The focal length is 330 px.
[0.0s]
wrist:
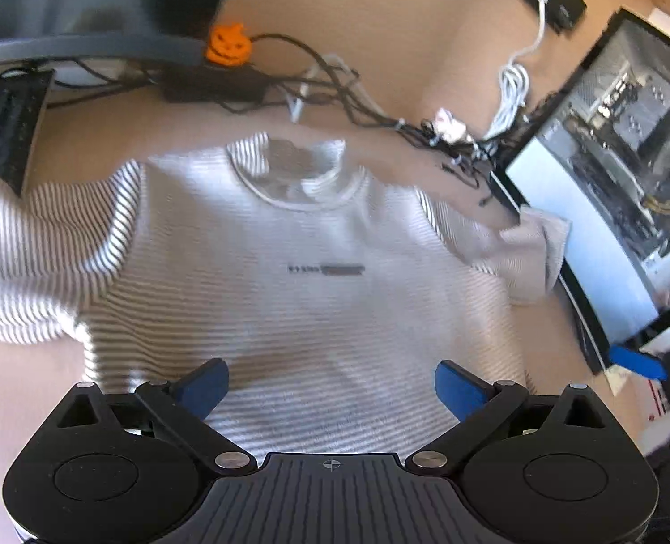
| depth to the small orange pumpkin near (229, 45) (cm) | 26.8 |
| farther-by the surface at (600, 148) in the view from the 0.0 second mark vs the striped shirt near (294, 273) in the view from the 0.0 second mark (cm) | 15.5 |
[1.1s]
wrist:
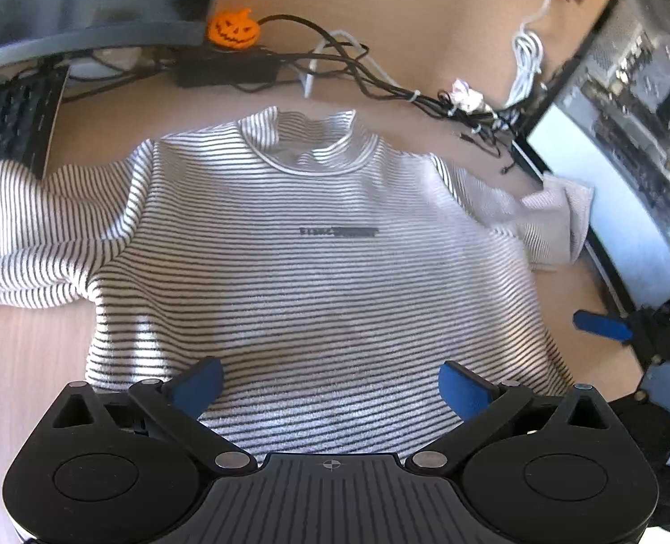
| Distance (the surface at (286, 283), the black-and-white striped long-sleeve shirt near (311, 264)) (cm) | 2.1 |
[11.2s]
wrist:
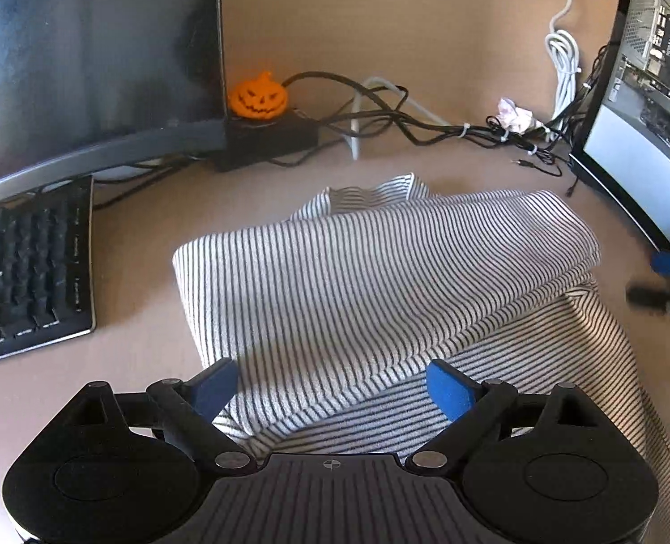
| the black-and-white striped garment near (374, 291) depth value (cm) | 18.0 |
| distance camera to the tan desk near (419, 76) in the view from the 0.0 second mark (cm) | 39.7 |
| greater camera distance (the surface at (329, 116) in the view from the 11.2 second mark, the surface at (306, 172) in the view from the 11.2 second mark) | surface at (329, 116) in the view from the 11.2 second mark |
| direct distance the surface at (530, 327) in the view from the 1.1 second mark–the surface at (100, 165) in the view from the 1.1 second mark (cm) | 32.7 |
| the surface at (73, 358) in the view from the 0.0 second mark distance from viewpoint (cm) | 11.6 |
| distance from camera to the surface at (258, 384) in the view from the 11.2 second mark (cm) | 14.6 |
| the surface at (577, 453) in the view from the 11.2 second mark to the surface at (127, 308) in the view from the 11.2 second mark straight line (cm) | 24.2 |
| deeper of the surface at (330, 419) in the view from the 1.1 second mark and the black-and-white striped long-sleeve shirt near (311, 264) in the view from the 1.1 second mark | black-and-white striped long-sleeve shirt near (311, 264) in the view from the 1.1 second mark |
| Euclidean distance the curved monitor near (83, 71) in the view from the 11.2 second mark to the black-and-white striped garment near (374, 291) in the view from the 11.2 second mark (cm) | 20.7 |
